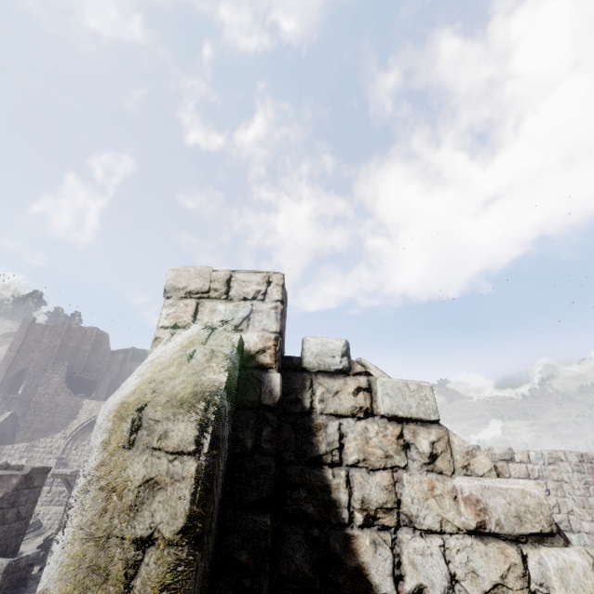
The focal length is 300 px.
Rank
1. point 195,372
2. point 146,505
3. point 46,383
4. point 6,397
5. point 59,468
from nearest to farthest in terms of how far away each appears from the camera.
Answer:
1. point 146,505
2. point 195,372
3. point 59,468
4. point 46,383
5. point 6,397

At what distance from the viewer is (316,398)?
2.90m

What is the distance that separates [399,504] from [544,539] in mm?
1151

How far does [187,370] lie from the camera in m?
2.06

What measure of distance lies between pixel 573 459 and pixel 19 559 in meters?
18.6

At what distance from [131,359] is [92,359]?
10.1 meters

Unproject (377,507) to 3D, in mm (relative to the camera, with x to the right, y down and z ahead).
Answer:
(666, 1760, 2466)

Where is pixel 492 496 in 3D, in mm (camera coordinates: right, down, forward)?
(1626, 1669, 2469)

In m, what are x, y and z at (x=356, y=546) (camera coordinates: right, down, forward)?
(0.46, 1.98, 2.34)

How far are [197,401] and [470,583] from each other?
8.19ft

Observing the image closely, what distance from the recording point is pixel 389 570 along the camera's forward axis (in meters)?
2.28

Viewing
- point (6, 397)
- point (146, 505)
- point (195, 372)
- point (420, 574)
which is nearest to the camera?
point (146, 505)

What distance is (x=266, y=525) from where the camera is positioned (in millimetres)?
2192

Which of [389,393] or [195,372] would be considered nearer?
[195,372]

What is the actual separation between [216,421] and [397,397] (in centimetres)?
179

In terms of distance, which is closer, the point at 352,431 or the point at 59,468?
the point at 352,431

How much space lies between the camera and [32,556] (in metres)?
9.86

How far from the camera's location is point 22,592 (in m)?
9.17

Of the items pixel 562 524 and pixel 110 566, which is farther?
pixel 562 524

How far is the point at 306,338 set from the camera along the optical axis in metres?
3.13

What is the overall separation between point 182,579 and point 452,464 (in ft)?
7.46

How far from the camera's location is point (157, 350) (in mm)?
2404

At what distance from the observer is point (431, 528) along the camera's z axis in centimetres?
241
